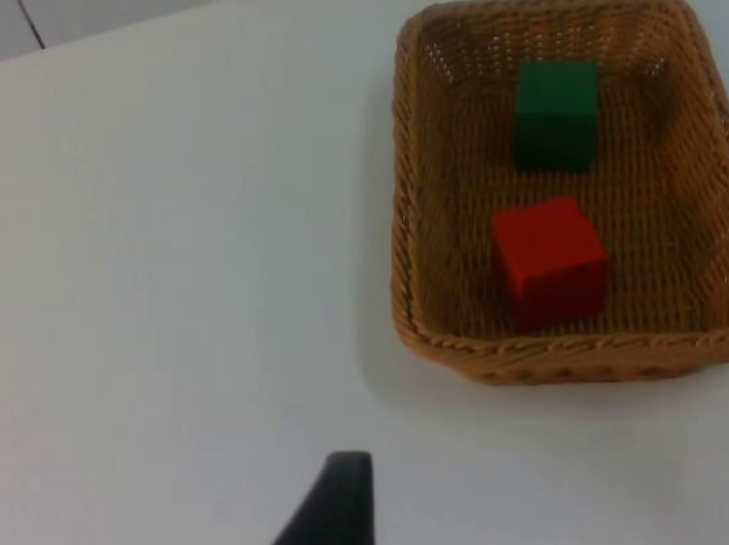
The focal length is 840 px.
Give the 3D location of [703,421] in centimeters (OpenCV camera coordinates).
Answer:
(17.6, 7.7, 43.2)

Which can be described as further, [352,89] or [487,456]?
[352,89]

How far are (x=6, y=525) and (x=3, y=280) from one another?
0.17 m

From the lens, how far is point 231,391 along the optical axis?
48.0cm

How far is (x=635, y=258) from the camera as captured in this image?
49.3 centimetres

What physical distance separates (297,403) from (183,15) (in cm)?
41.0

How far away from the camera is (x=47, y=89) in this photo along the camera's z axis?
68.5 cm

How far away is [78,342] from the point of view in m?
0.52

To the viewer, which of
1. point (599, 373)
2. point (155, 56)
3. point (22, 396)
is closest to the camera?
point (599, 373)

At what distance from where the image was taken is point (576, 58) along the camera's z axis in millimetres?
586

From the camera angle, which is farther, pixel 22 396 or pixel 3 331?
pixel 3 331

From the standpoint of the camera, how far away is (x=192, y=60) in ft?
2.26

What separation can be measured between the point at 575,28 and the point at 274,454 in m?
0.35

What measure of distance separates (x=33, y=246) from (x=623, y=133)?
0.40 metres

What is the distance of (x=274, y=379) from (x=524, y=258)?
0.519 feet

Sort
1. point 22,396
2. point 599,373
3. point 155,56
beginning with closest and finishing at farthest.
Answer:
point 599,373 → point 22,396 → point 155,56

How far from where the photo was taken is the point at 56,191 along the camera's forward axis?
0.60 m

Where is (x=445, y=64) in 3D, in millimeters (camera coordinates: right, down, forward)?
(57, -146, 589)

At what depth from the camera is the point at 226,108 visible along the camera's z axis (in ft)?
2.11

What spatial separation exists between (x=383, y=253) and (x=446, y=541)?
7.51 inches

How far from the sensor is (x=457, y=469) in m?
0.43

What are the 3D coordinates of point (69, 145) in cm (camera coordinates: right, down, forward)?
(-21.9, -9.5, 63.7)
